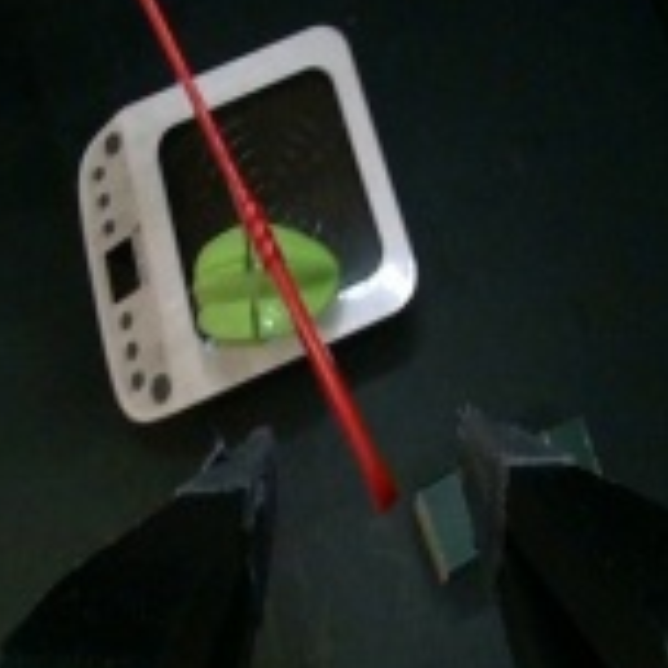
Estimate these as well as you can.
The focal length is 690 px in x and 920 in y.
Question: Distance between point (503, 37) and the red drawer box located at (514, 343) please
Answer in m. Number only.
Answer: not in frame

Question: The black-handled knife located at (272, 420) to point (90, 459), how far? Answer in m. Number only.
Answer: no black-handled knife visible

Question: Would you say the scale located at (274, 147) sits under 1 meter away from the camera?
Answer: yes

